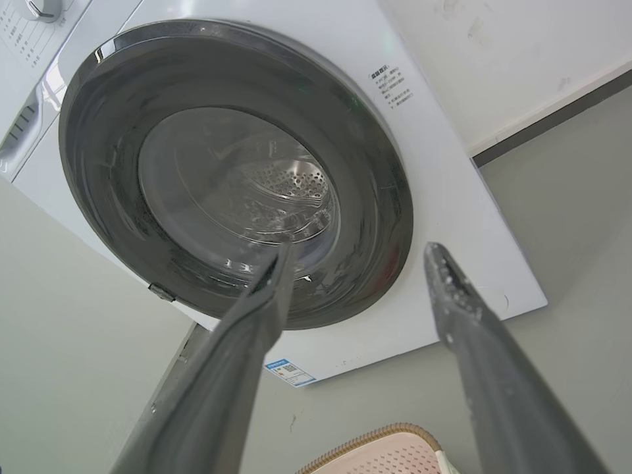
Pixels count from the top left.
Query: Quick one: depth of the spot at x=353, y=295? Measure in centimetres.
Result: 52.4 centimetres
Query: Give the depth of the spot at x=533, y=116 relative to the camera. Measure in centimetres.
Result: 88.8 centimetres
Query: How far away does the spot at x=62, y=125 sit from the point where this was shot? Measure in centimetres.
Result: 43.1 centimetres
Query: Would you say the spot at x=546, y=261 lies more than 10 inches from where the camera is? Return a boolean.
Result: true
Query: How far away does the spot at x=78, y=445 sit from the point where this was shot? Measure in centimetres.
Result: 112.7 centimetres
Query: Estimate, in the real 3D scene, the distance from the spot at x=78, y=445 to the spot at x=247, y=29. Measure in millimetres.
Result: 1398 millimetres
